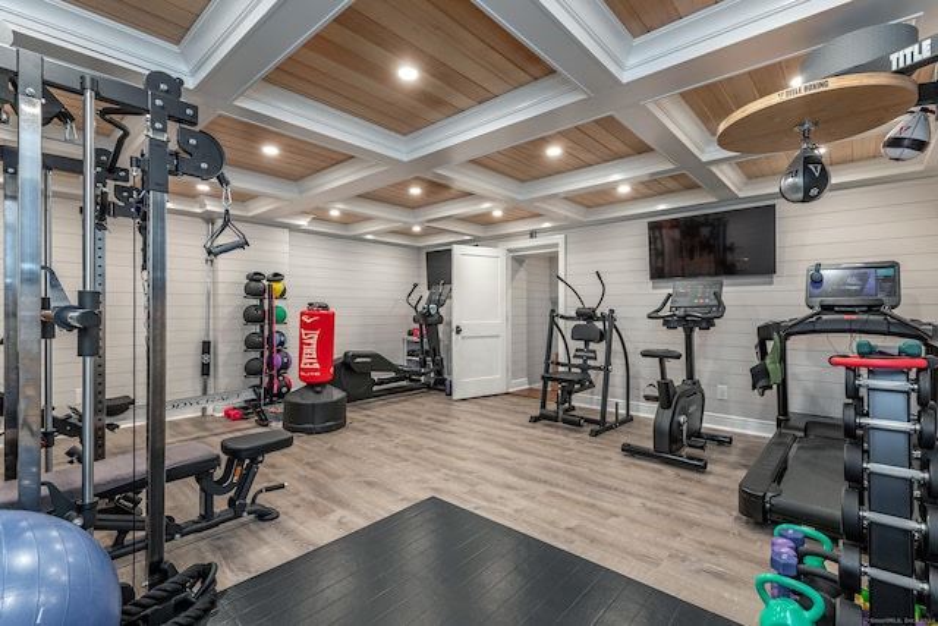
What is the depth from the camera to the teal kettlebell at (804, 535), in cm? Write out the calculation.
Edge pixels: (777, 525), (830, 551)
Real size parallel to the image plane: about 23.1 cm
Apparent size = sqrt((830 - 777)^2 + (551 - 525)^2) = 59 px
Focal length: about 440 px
Depth = focal length * real size / apparent size = 440 * 23.1 / 59 = 172.3 cm
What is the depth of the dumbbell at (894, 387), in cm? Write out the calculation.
Edge pixels: (845, 384), (930, 389)
Real size parallel to the image plane: about 29.7 cm
Apparent size = sqrt((930 - 845)^2 + (389 - 384)^2) = 85 px
Depth = focal length * real size / apparent size = 440 * 29.7 / 85 = 153.7 cm
